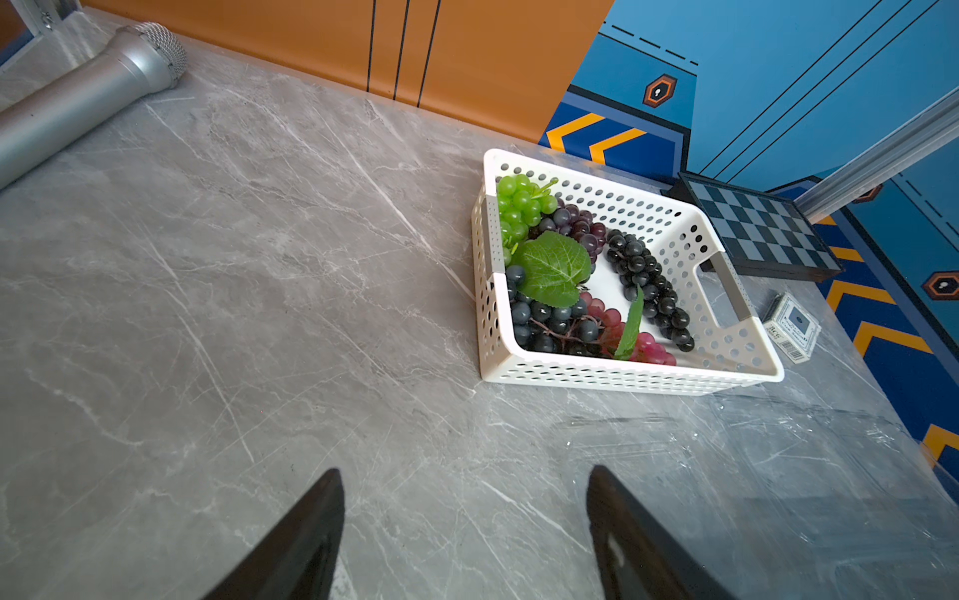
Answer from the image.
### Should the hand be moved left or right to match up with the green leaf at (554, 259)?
right

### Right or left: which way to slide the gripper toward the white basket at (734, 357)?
right

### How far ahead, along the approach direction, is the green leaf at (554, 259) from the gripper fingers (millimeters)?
230 mm

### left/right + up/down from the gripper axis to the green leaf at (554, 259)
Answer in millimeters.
80 mm to the right, then 25 mm down

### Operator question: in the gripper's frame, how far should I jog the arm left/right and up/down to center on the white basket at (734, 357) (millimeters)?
281 mm to the right, then 126 mm down

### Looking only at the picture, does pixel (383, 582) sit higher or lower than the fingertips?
lower

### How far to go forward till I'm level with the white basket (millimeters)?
225 mm

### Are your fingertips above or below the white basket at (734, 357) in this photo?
below

